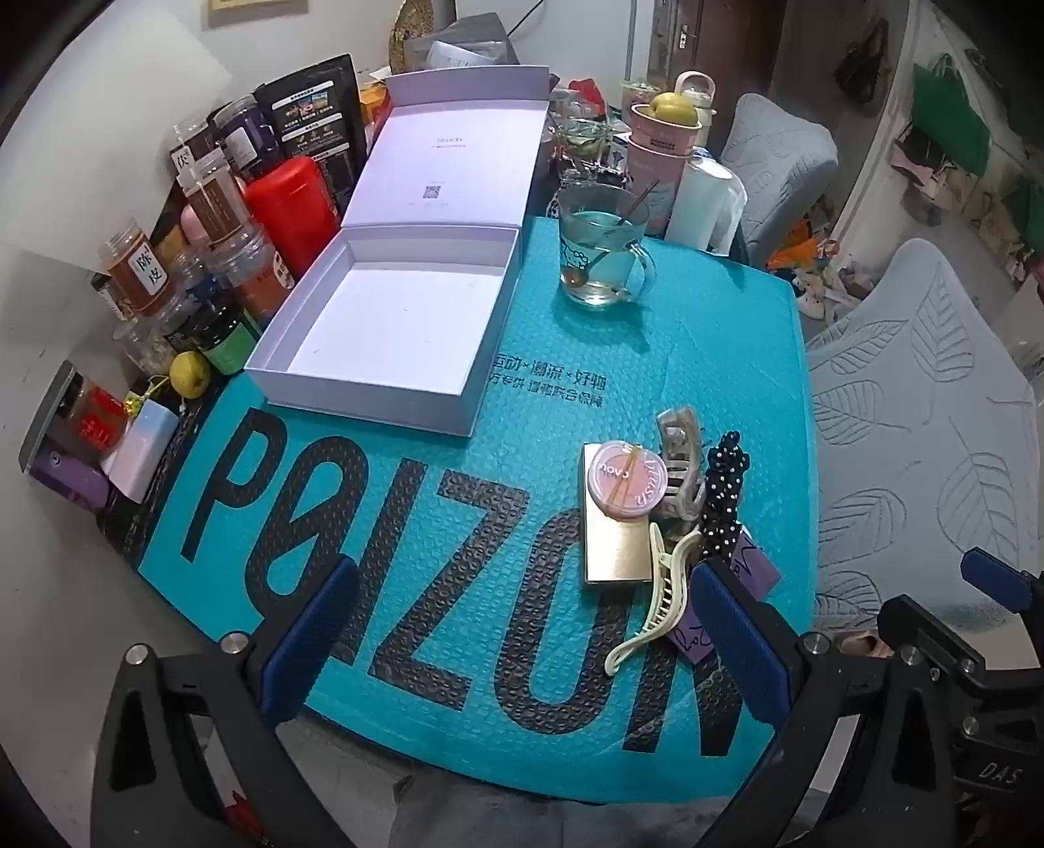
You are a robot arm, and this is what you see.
1. Which direction, right or left as seen by the camera, moves the red canister horizontally farther from the round pink compact?
Left.
2. Rejecting the object shown lower in the frame, which of the red canister or the round pink compact would be chosen?
The red canister.
3. Someone faces the lens and wants the round pink compact. Starting from the red canister, which way should they reach, their left or right?
Left.
